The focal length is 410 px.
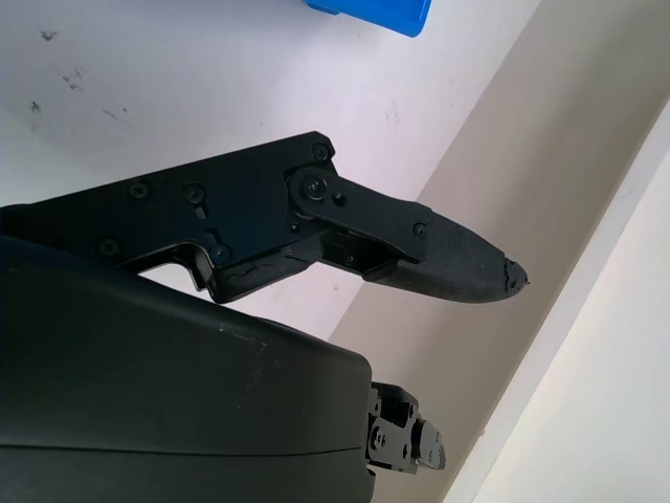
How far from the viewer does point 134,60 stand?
0.17 m

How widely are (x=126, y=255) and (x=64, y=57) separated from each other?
0.425 feet

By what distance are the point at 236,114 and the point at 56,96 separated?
8.1cm

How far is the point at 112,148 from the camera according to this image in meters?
0.18

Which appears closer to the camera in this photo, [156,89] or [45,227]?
[45,227]

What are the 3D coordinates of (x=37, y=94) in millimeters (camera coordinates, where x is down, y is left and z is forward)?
(-58, 113, 151)

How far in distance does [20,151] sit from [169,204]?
0.13 meters

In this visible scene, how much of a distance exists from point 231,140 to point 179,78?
42 mm

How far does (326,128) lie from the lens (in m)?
0.27

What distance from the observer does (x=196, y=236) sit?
7.4 centimetres

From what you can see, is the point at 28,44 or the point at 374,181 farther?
the point at 374,181

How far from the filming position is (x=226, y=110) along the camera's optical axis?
0.21 m

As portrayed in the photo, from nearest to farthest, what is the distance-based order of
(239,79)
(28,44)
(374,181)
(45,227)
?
1. (45,227)
2. (28,44)
3. (239,79)
4. (374,181)

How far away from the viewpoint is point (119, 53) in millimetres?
164

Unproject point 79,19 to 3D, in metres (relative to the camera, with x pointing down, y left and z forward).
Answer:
(-0.086, 0.097, 0.150)

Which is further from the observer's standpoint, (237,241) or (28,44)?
(28,44)

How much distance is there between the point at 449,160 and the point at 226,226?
365 mm

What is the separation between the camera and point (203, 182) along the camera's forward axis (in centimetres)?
7.6

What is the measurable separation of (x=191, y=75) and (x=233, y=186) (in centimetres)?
13.9

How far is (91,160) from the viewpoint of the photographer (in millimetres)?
174

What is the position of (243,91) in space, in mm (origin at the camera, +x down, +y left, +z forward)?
(-83, 52, 213)

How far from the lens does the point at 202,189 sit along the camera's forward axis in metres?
0.08

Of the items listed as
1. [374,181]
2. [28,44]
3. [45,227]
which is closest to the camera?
[45,227]
